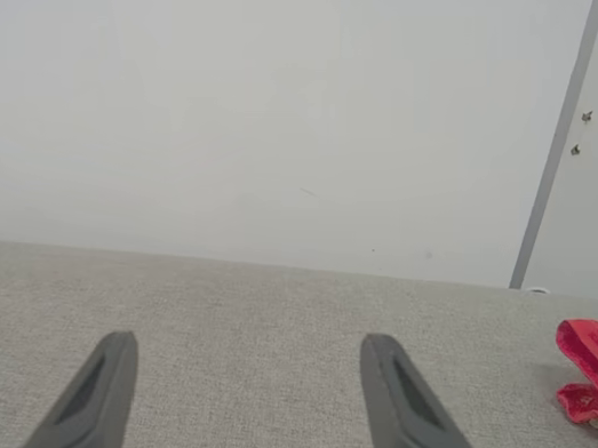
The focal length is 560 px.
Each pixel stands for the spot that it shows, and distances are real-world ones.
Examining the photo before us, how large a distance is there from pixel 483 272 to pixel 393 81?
25.5cm

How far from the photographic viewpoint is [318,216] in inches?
26.54

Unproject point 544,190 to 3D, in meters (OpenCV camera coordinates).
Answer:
(0.277, -0.037, 0.672)

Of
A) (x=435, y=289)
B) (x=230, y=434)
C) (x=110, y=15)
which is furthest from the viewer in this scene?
(x=110, y=15)

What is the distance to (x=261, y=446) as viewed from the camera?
0.891 feet

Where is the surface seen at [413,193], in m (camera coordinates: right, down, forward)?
(0.129, -0.034, 0.666)

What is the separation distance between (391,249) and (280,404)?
41.1cm

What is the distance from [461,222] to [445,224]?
0.059 feet

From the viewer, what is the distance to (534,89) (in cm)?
62.7

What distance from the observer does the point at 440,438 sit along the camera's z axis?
0.08 m

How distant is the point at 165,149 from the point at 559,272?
1.750ft

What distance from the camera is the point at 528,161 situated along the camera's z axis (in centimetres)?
65.5

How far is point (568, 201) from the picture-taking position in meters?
0.74

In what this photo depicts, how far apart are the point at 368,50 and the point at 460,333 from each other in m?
0.34

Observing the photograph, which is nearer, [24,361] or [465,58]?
[24,361]

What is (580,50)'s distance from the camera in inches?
24.19

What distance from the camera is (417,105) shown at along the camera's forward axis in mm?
632

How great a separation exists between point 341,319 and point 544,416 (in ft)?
0.45

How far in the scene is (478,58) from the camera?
616mm

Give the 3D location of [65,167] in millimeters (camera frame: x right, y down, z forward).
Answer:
(-279, -68, 650)

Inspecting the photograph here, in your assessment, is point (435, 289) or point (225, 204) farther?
point (225, 204)

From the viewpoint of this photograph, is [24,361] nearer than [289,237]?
Yes

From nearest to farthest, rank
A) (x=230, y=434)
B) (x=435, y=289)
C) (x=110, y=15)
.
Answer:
(x=230, y=434) → (x=435, y=289) → (x=110, y=15)
